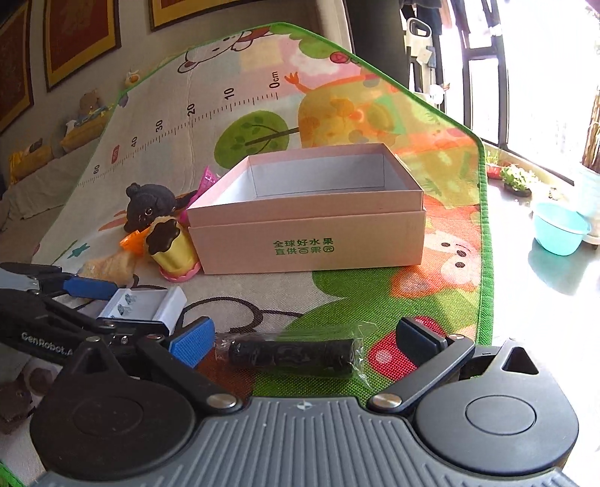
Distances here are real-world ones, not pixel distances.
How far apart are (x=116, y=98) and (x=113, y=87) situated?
76mm

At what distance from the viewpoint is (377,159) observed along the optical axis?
1.218ft

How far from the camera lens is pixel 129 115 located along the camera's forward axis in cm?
64.7

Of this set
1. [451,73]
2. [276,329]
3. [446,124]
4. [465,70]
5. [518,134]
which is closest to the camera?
[276,329]

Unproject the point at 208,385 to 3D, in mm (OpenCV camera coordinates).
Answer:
(-25, 34, 64)

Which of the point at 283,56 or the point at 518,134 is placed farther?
the point at 518,134

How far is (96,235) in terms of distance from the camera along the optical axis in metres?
0.39

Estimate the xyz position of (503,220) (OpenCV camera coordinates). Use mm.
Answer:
(1204, -208, 1384)

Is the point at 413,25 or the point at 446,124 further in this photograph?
the point at 413,25

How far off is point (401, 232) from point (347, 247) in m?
0.05

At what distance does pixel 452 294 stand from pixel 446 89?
3741 mm

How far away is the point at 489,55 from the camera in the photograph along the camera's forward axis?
1746mm

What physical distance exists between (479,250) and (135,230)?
0.43 metres

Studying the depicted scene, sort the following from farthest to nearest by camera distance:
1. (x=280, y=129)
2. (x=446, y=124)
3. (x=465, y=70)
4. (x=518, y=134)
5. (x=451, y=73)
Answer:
(x=451, y=73) > (x=465, y=70) > (x=518, y=134) > (x=280, y=129) > (x=446, y=124)

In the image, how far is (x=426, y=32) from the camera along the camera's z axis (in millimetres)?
1228

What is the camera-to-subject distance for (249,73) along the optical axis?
53.6 centimetres

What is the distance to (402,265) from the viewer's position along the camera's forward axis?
231mm

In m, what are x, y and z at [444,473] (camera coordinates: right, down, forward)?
(0.025, 0.039, 0.034)

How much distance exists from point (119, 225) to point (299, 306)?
0.38 metres

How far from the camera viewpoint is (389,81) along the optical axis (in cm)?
49.0

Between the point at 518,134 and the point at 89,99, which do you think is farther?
the point at 518,134

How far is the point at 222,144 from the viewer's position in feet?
1.79

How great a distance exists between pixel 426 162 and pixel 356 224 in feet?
0.94
